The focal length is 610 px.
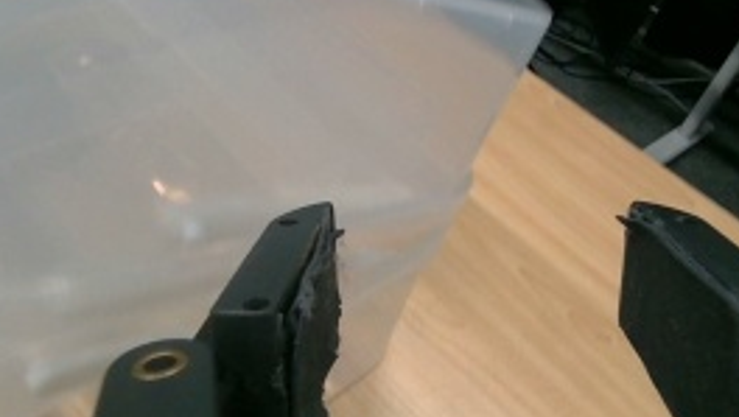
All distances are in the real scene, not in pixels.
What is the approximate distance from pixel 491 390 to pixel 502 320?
4.4 centimetres

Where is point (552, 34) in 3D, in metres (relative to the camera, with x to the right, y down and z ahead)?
(0.595, -0.562, 1.914)

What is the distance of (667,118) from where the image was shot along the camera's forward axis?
1708 millimetres

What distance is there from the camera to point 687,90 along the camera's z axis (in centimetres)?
178.7

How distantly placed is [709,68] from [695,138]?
40.3 centimetres

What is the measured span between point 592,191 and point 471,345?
0.551ft

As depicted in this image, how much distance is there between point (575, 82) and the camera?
1758 millimetres

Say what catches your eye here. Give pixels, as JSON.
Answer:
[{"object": "box", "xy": [121, 149]}]

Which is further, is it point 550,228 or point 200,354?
point 550,228

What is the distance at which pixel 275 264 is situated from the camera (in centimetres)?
8.1

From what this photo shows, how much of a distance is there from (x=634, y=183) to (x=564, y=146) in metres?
0.058

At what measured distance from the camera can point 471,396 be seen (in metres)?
0.297

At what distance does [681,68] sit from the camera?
1879 millimetres

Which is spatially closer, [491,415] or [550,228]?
[491,415]

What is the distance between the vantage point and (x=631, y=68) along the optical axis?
6.029 feet

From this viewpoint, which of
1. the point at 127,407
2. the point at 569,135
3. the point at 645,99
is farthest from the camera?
the point at 645,99

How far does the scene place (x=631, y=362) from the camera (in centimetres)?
32.5

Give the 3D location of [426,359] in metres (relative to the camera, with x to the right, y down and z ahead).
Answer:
(0.030, 0.076, 0.307)
